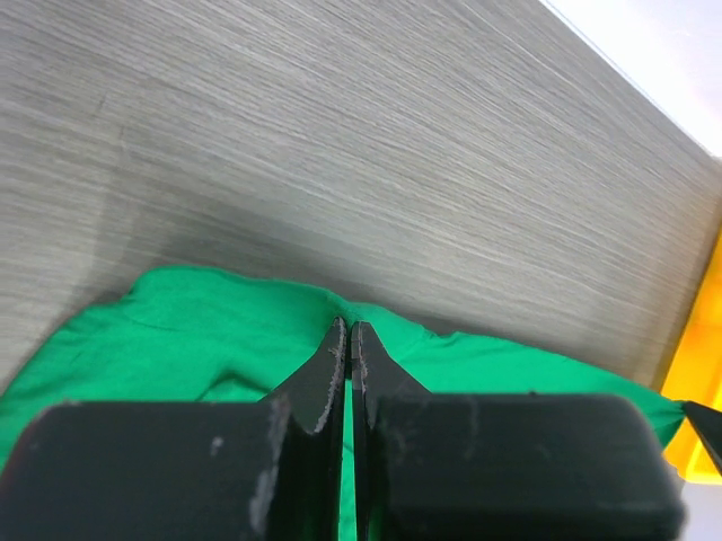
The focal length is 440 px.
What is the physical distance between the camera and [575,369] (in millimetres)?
434

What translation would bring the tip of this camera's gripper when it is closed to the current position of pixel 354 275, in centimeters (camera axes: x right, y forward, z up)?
(-0.2, 17.4, 1.6)

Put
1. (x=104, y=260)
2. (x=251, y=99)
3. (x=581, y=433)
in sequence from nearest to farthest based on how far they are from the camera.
(x=581, y=433) < (x=104, y=260) < (x=251, y=99)

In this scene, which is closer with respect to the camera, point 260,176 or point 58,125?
point 58,125

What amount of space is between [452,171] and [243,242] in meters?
0.172

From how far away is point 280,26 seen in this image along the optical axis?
0.266 meters

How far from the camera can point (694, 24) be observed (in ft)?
1.145

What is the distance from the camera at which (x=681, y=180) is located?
1.649 ft

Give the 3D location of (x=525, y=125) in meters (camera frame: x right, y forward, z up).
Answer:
(0.138, 0.374, 0.125)

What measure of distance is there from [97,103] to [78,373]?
0.482 feet

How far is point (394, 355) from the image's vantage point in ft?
1.091

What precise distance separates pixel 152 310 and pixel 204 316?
29 mm

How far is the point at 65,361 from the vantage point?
239 millimetres

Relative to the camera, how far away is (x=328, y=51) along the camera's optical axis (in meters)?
0.283

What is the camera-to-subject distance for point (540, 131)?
384mm

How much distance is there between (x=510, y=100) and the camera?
362 millimetres

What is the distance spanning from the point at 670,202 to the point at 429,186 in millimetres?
341

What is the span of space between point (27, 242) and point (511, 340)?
1.230 ft

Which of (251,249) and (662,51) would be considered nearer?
(251,249)

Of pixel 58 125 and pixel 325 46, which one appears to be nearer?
pixel 58 125

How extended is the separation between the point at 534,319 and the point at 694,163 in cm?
29.1

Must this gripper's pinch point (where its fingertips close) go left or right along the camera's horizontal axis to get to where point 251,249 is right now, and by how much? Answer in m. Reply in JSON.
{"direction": "left", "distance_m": 0.068}

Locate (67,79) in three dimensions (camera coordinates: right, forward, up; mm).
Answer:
(-150, 223, 99)

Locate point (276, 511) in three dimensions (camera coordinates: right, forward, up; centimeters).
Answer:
(-0.7, 3.5, -1.9)

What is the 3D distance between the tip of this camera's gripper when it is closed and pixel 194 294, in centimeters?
14.8

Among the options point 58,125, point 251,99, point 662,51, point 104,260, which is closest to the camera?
point 58,125

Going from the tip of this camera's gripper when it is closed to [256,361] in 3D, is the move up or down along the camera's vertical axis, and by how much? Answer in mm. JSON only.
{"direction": "down", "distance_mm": 39}
